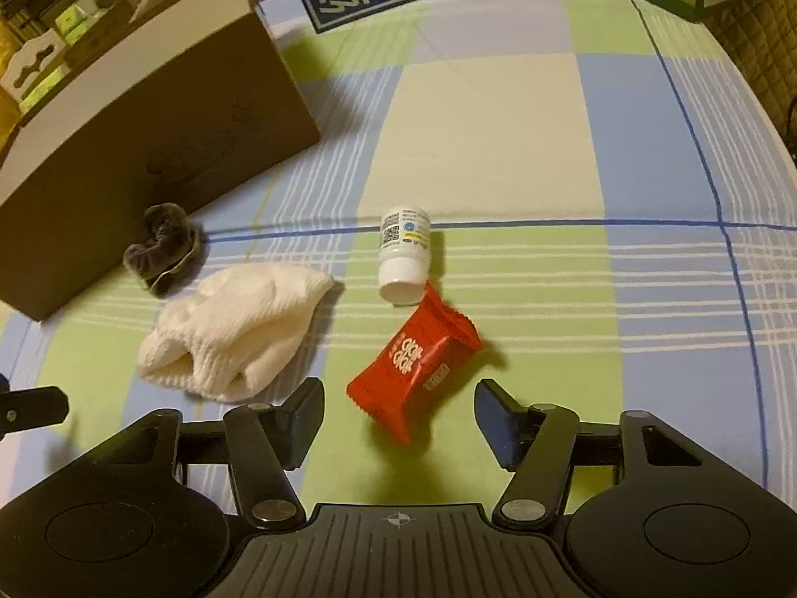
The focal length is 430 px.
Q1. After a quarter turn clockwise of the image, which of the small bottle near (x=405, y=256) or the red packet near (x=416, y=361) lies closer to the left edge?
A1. the red packet

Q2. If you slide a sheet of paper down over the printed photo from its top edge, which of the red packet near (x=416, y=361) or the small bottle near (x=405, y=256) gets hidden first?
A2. the small bottle

